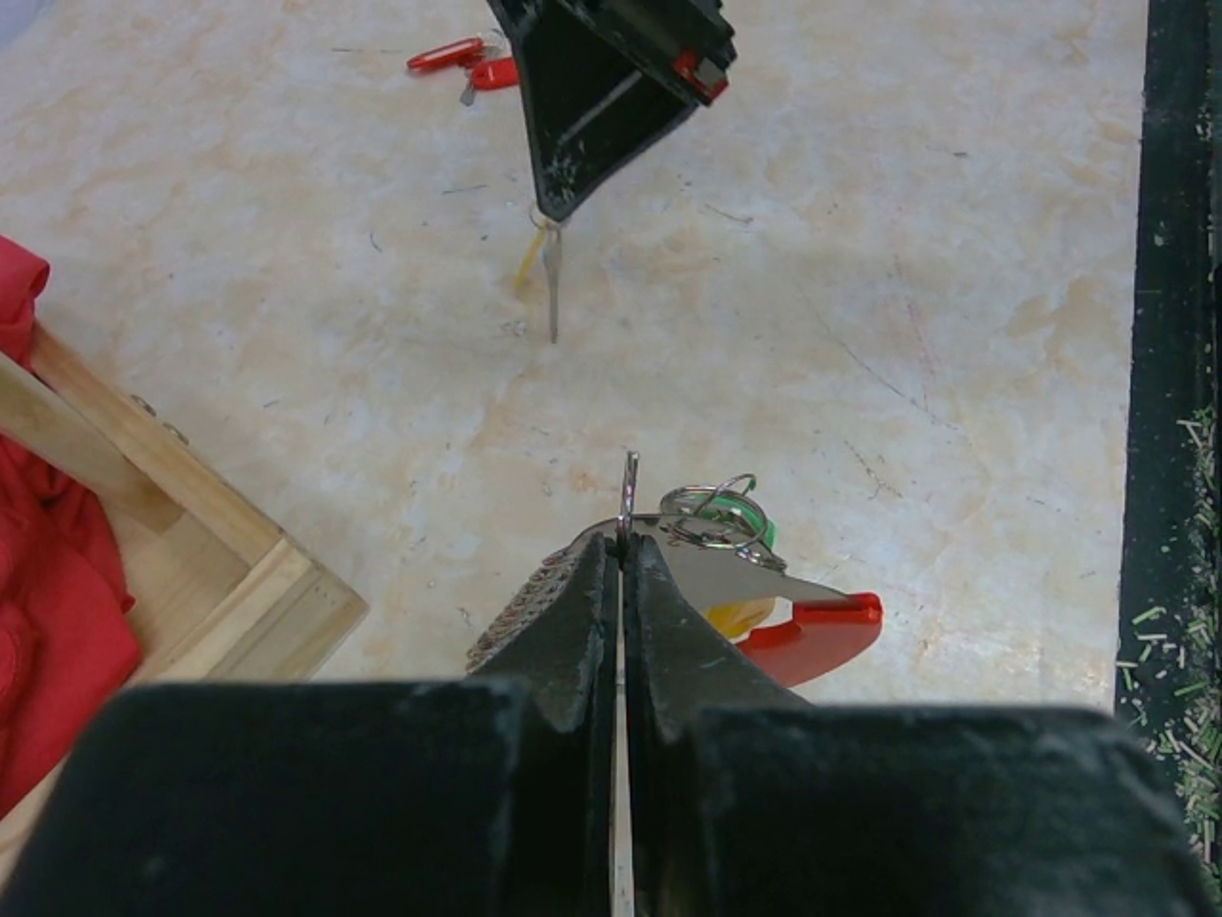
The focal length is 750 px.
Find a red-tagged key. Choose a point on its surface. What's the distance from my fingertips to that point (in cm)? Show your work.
Where the fingertips would meet: at (625, 556), depth ≈ 14.9 cm
Red-tagged key: at (464, 52), depth ≈ 44.9 cm
Ahead = object depth − fingertip depth = 44.9 − 14.9 = 30.0 cm
Right of the fingertips ≈ -9.5 cm
Down from the fingertips ≈ -26.6 cm
Distance = √(ahead² + right² + down²) = √(30.0² + (-9.5)² + (-26.6)²) = 41.2 cm
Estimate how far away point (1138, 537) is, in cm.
29.6
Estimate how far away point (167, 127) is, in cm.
44.7
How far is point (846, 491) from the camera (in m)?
0.30
